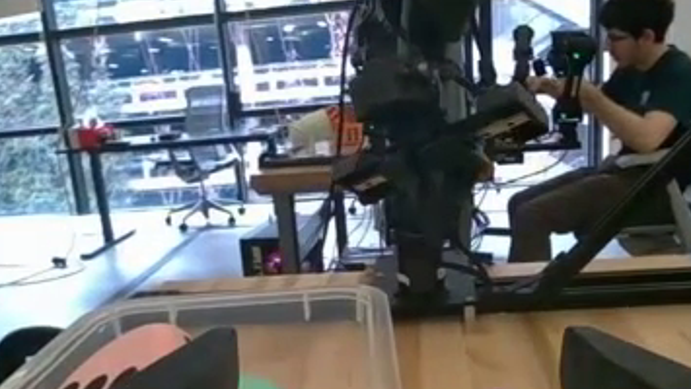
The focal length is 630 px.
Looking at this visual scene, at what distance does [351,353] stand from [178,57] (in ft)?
13.261

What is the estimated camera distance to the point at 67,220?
4590 millimetres

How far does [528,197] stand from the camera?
8.242 ft

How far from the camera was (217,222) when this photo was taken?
4.464 meters

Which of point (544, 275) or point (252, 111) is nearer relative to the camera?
point (544, 275)

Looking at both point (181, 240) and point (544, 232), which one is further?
point (181, 240)

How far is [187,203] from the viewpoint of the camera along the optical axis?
176.38 inches

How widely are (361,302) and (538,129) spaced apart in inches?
8.10

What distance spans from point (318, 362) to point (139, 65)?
416.1 centimetres

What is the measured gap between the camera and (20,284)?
3957mm

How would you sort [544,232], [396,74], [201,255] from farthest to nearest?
[201,255] → [544,232] → [396,74]

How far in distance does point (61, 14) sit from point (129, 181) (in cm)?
122.0

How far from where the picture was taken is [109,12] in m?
4.386

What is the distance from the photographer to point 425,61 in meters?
0.486

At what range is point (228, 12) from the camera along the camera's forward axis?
430.0 centimetres

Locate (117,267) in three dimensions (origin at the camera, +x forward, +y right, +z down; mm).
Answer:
(4040, -1470, 474)

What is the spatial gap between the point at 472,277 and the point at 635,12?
6.218ft

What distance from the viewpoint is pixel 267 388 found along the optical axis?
245 millimetres

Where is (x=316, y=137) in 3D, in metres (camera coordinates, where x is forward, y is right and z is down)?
(2.254, -0.104, -0.199)

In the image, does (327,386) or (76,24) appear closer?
(327,386)

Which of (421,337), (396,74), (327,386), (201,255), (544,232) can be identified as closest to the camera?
(396,74)

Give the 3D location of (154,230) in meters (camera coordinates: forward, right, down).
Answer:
(4.641, -1.407, 0.271)

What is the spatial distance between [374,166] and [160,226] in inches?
169.78
